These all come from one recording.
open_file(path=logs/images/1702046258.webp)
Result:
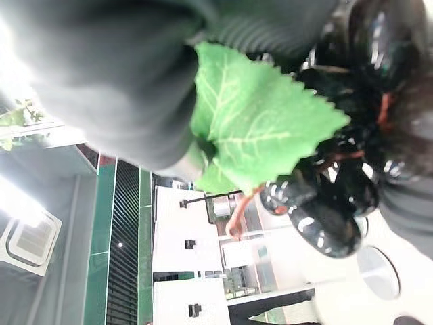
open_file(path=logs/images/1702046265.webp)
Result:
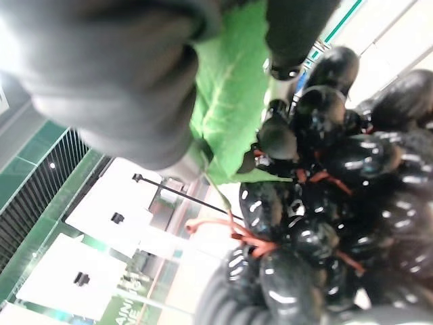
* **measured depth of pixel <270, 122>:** 10.1 centimetres
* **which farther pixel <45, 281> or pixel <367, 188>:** Pixel <45, 281>
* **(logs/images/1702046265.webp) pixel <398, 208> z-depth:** 9.0 centimetres
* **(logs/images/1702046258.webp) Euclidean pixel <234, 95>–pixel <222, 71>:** 1.0 centimetres
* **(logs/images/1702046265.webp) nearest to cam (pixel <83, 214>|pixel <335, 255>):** Pixel <335, 255>
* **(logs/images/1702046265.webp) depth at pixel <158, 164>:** 7.0 centimetres
